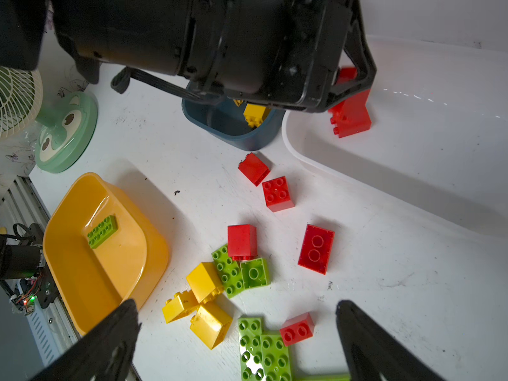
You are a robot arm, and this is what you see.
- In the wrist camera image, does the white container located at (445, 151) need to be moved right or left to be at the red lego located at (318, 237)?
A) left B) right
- A
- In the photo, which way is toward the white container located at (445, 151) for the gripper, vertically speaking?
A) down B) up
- B
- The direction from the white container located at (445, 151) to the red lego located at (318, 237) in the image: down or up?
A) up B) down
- B
